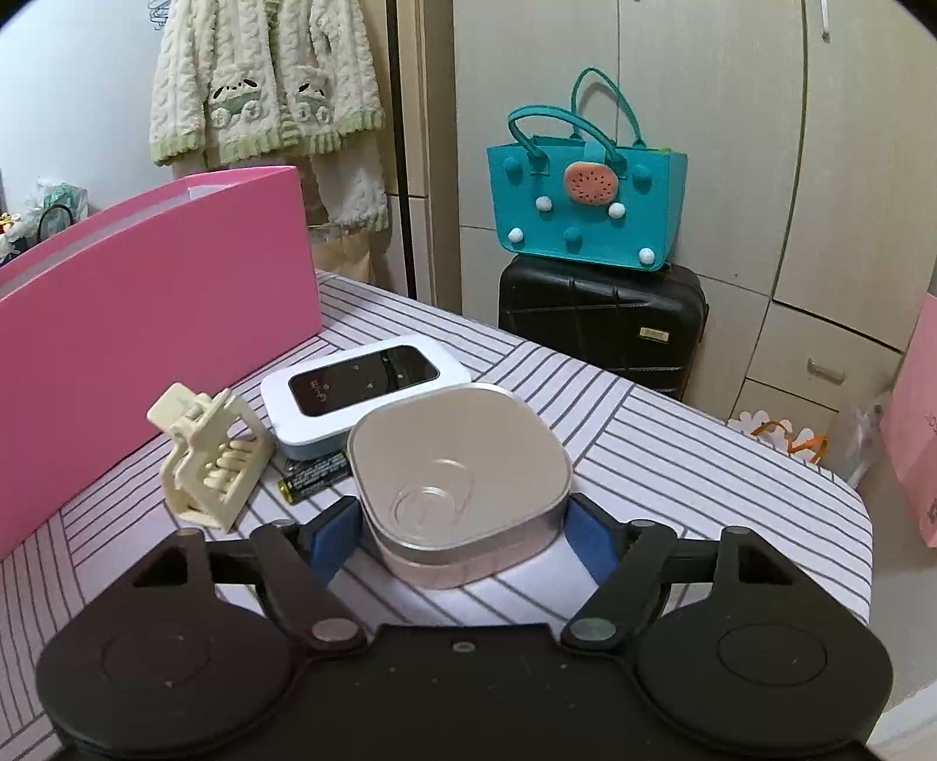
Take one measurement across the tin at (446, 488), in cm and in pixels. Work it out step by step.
True span ~ 6.8 cm
Opposite edges: (363, 510), (568, 456)
Span in the image = sqrt((568 - 363)**2 + (510 - 456)**2) = 212 px
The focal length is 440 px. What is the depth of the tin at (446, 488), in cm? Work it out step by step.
Depth = focal length * true span / span in the image = 440 * 6.8 / 212 = 14.1 cm
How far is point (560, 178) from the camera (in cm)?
63.3
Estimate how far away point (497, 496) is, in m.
0.130
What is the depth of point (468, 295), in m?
1.090
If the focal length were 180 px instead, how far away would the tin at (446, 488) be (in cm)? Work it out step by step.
Depth = focal length * true span / span in the image = 180 * 6.8 / 212 = 5.8 cm
